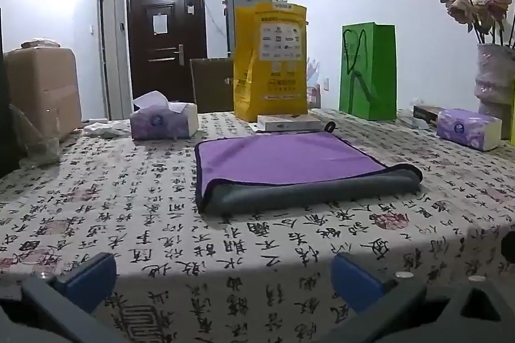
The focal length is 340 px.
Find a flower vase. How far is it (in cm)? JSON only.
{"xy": [498, 70], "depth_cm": 59.4}
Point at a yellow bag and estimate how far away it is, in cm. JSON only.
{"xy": [270, 53], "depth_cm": 79.0}
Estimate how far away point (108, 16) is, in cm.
394.2
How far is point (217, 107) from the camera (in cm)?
154.9
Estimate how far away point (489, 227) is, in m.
0.293
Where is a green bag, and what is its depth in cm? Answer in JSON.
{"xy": [367, 90], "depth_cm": 84.0}
